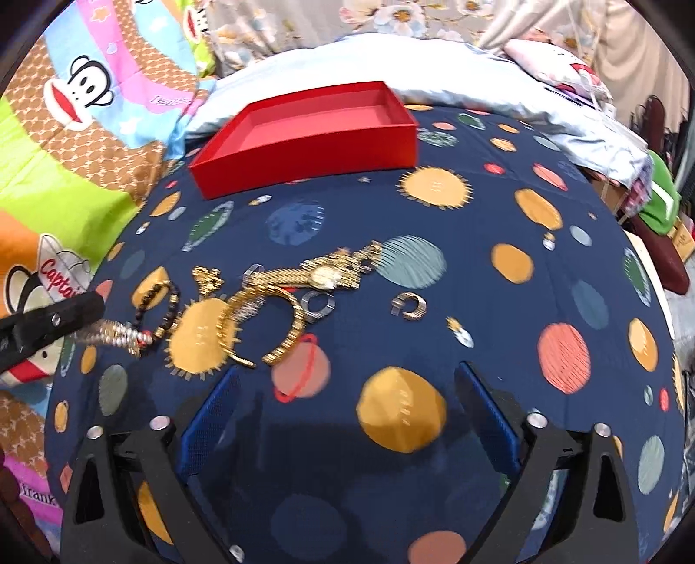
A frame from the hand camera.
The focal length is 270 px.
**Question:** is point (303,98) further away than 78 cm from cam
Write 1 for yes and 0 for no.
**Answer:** 0

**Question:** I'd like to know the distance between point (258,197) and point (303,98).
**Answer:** ~25.7 cm

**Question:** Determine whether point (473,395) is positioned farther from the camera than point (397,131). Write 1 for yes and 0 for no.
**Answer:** 0

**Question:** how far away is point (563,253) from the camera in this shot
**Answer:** ~17.5 cm

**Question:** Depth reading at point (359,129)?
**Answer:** ~21.3 cm

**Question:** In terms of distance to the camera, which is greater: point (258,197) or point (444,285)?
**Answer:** point (258,197)

